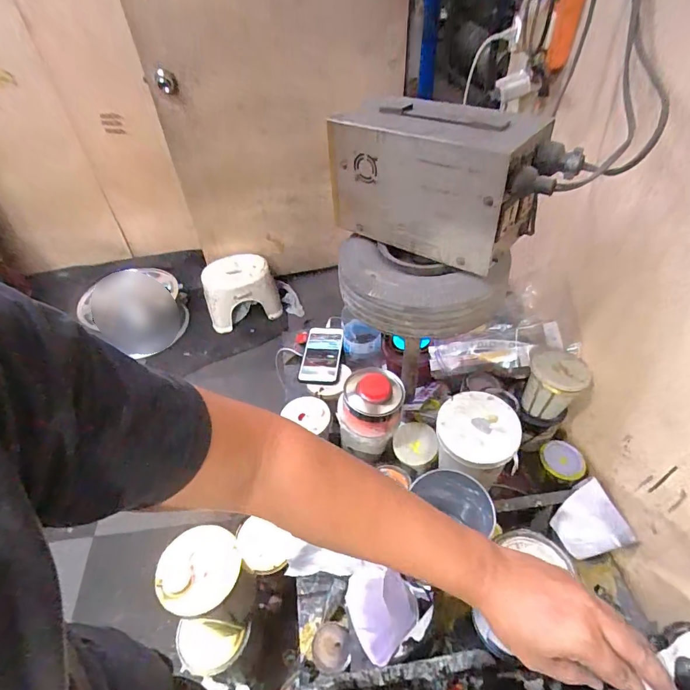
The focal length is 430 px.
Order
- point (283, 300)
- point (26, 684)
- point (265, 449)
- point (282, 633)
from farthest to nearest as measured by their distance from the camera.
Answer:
point (283, 300) → point (282, 633) → point (265, 449) → point (26, 684)

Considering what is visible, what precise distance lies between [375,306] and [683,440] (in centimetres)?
42.3

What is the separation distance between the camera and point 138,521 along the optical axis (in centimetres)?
134.1

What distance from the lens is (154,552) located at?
1279 millimetres

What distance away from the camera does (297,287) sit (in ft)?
7.269

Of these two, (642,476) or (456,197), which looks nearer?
(456,197)

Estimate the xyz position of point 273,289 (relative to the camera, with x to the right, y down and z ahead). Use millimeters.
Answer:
(-330, -255, 2008)

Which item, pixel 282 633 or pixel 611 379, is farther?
pixel 282 633

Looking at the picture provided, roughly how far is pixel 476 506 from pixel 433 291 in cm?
28.9

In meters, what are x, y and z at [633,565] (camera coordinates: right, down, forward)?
(0.439, 0.336, 0.663)

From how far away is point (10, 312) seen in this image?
206 mm

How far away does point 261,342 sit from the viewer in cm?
202.1

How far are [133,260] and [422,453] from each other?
187.9cm

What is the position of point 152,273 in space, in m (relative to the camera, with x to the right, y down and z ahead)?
(-0.934, -0.346, 2.103)

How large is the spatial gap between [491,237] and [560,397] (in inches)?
13.35

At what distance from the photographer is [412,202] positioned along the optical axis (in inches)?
22.03

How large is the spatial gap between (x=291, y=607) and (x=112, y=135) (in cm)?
180.1

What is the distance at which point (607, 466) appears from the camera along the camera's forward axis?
0.697 meters

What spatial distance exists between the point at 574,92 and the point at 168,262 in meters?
1.870

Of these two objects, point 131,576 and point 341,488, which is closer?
point 341,488

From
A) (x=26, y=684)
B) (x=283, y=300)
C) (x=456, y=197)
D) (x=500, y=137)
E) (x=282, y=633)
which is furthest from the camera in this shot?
(x=283, y=300)

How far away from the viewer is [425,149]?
0.498 m

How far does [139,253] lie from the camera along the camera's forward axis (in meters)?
2.124
